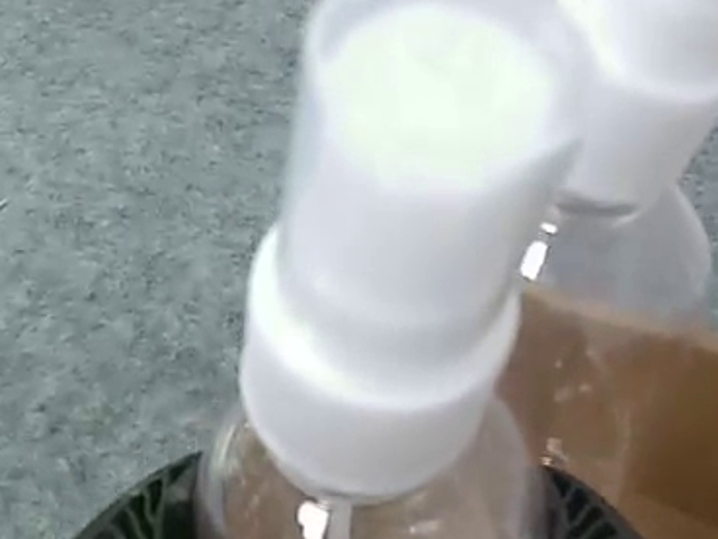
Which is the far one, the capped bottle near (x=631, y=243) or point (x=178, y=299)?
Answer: point (x=178, y=299)
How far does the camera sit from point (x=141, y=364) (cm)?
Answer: 22.3 cm
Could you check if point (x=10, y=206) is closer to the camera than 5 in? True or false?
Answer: false
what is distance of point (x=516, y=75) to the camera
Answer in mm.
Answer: 64 mm
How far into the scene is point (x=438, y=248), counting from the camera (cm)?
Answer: 6.4 cm
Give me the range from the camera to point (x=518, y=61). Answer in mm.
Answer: 65 mm
